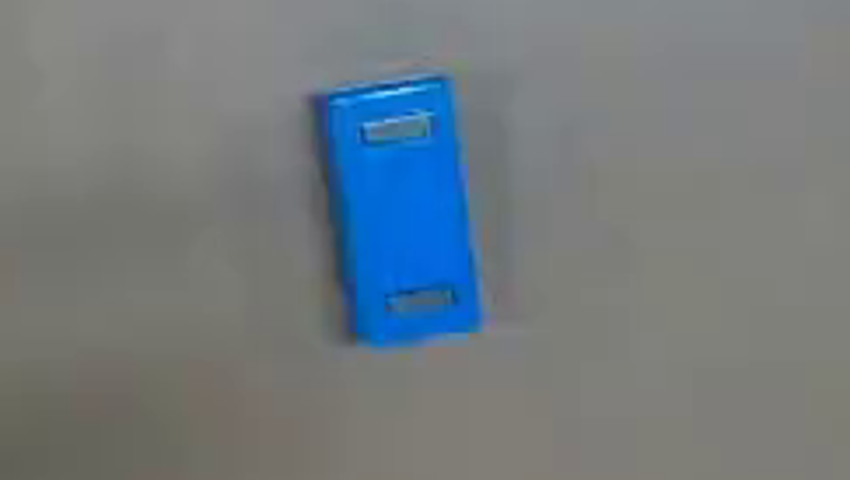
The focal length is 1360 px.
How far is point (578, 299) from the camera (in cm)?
60.1
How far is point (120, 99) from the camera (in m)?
0.581
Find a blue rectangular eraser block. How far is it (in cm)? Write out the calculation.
Pixel: (390, 131)
Opposite edges: (383, 85), (419, 338)
Size in the image = sqrt((419 - 383)**2 + (338 - 85)**2) = 256 px
True size ~ 10.8 cm
Distance from the camera = focal length * true size / size in the image = 1360 * 10.8 / 256 = 57.4 cm
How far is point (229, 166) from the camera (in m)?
0.586
